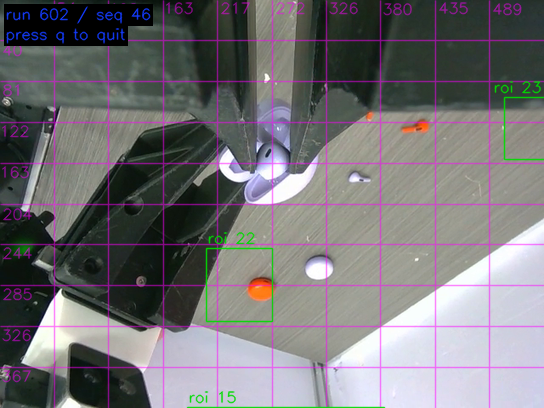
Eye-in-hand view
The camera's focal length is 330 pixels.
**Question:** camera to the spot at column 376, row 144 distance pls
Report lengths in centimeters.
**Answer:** Roughly 44.8cm.

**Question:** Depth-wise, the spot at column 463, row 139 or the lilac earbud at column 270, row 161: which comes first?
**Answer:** The lilac earbud at column 270, row 161.

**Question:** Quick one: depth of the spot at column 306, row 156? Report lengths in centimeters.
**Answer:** Roughly 12.1cm.

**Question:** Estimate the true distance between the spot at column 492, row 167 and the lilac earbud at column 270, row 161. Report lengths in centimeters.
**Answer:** Roughly 46.8cm.

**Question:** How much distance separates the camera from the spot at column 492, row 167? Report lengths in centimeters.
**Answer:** Roughly 47.8cm.

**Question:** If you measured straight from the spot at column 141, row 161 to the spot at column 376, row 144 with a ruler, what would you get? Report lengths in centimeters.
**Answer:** Roughly 33.9cm.

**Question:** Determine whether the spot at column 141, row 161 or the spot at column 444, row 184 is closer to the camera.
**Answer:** The spot at column 141, row 161.

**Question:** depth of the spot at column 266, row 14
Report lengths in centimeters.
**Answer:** Roughly 34.5cm.

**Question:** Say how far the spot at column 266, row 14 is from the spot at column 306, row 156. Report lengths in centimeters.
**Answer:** Roughly 28.9cm.

